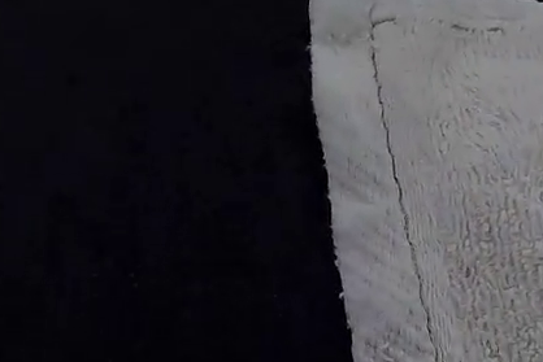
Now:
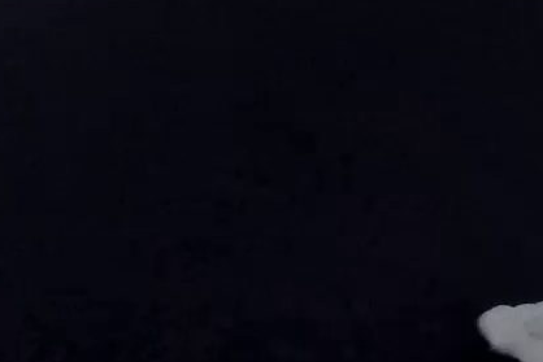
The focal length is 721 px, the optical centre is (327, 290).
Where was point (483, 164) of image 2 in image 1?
out of view
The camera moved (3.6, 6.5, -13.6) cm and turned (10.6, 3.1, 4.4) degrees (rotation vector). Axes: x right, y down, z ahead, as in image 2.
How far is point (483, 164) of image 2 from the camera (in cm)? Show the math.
In image 1: out of view, so can't triangulate
Estimated depth ~ 27.0 cm
